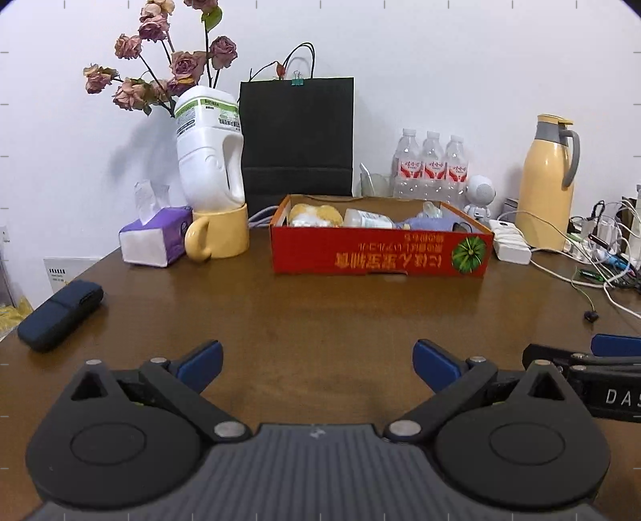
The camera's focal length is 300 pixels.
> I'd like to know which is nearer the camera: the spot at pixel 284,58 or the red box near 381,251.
the red box near 381,251
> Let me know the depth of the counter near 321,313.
33.1 cm
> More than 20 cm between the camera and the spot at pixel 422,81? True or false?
true
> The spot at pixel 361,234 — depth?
38.9 cm
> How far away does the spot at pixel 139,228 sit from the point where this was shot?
41.2 cm
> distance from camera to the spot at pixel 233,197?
45.3 cm
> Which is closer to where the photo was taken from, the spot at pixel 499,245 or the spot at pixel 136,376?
the spot at pixel 136,376
